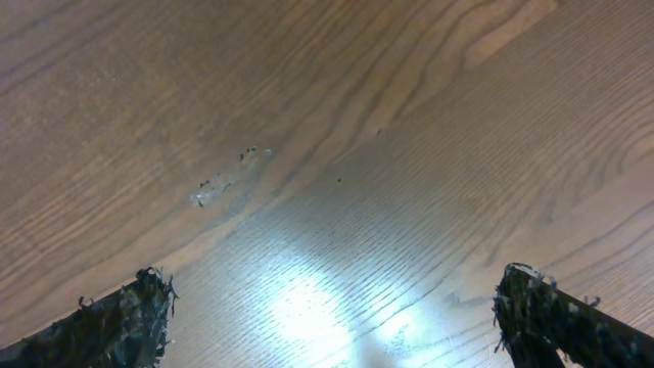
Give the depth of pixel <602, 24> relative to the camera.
Around 307 mm.
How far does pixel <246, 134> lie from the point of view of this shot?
Around 285 mm.
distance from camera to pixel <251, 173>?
Around 291 mm.
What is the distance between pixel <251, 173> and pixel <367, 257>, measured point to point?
Around 135 mm.
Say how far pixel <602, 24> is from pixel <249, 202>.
Around 366 mm.
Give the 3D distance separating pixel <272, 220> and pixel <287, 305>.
Around 87 mm.
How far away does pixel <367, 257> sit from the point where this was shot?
Around 321 mm.
